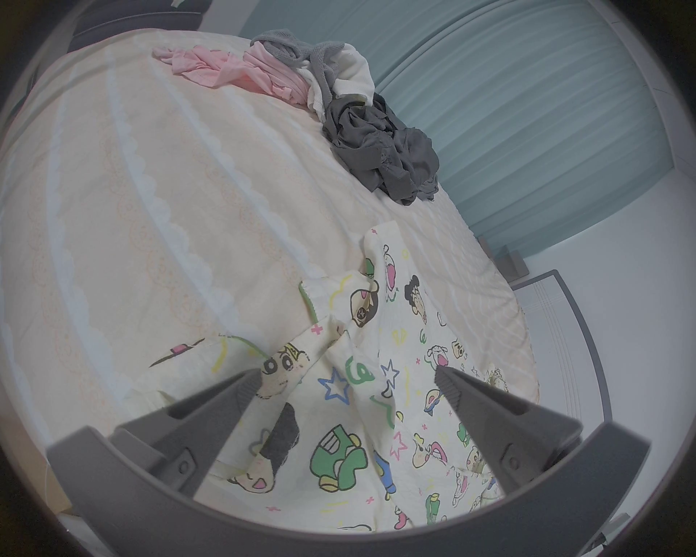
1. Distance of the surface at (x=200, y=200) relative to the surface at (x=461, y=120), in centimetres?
150.5 centimetres
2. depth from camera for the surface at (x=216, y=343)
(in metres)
0.084 metres
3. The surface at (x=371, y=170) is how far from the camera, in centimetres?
27.2 centimetres
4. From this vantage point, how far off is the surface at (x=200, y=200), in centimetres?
11.6 centimetres
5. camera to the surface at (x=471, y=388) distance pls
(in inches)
2.4 inches
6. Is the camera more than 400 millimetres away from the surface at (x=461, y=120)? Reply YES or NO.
YES
